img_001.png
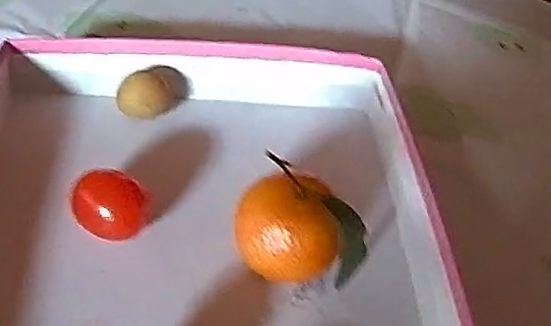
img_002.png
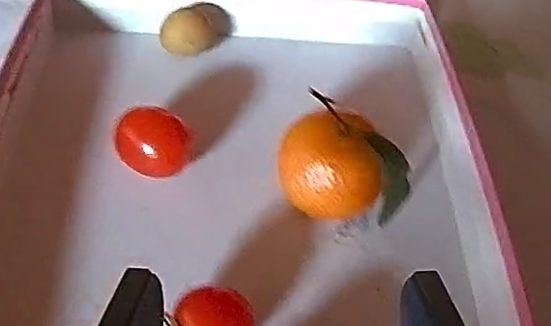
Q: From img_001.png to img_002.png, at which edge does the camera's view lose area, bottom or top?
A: top
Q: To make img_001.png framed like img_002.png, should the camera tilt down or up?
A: down
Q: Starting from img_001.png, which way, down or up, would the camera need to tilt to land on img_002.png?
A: down
